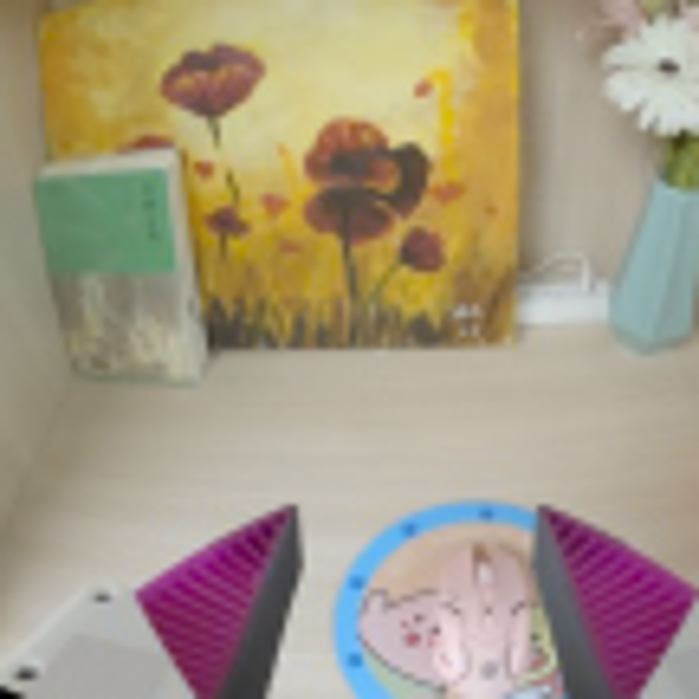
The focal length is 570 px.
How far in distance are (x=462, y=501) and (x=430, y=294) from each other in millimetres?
215

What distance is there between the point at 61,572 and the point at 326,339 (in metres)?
0.368

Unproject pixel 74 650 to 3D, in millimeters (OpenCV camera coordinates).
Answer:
(-51, 56, 82)

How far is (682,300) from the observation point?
50.5 centimetres

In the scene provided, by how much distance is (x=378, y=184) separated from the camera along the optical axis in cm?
52.0

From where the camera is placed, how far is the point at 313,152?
1.674 feet

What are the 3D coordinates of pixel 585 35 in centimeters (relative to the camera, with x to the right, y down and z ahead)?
(23.1, -31.1, 46.5)

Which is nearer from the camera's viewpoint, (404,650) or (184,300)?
(404,650)

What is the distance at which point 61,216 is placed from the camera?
527 millimetres

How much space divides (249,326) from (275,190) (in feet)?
0.510

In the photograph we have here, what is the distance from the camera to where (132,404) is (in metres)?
0.588

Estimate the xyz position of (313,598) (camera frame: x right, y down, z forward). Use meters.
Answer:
(-0.031, 0.195, 0.412)

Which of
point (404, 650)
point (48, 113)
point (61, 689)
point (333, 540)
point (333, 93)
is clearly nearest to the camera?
point (61, 689)

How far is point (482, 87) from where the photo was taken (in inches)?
18.12

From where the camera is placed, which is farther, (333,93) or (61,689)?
(333,93)

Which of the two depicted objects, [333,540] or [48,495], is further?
[48,495]

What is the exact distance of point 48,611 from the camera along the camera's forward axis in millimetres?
401

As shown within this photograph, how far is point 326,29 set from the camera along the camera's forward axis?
1.475 ft

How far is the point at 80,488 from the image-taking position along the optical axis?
505mm

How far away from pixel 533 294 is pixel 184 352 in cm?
39.3

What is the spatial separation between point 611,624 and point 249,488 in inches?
17.13

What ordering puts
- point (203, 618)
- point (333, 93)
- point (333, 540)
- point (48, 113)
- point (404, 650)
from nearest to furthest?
point (203, 618), point (404, 650), point (333, 540), point (333, 93), point (48, 113)

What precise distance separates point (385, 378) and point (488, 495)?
0.173 meters
